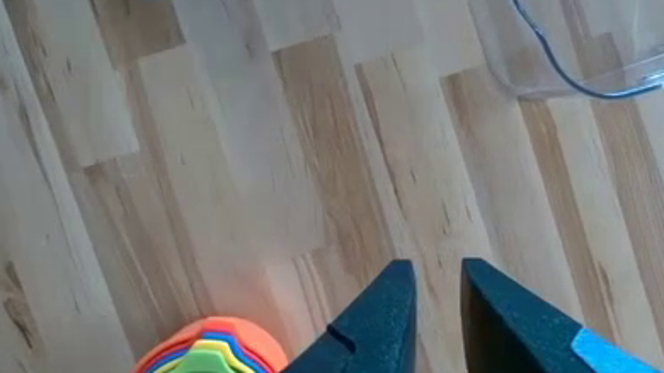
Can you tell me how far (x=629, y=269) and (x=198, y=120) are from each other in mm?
283

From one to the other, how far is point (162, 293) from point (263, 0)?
0.182 meters

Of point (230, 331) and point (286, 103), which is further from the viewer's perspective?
point (286, 103)

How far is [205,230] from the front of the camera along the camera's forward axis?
0.334 m

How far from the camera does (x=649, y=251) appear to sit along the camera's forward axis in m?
0.335

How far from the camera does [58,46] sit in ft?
1.081

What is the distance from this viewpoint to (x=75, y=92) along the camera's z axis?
33.0 cm

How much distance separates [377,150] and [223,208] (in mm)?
97

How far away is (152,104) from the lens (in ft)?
1.085

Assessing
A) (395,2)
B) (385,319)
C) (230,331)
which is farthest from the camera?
(395,2)

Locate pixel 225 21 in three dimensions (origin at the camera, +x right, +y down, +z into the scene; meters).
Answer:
(-0.061, -0.096, 0.329)

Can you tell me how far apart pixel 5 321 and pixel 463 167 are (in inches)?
11.09

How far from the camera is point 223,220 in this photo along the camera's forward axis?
334 mm

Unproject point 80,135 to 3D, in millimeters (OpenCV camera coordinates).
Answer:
(-143, -29, 331)

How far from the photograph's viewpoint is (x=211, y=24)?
32.9 cm

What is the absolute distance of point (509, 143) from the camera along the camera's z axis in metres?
0.333

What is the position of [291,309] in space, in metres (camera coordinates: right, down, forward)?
(-0.023, 0.074, 0.336)

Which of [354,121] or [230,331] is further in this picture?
[354,121]

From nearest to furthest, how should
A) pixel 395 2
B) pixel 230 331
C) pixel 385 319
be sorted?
pixel 385 319 → pixel 230 331 → pixel 395 2

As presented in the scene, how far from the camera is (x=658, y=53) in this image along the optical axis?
330 millimetres

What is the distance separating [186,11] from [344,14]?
9.1cm

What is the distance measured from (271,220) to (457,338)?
0.444ft

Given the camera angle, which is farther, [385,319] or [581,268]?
[581,268]
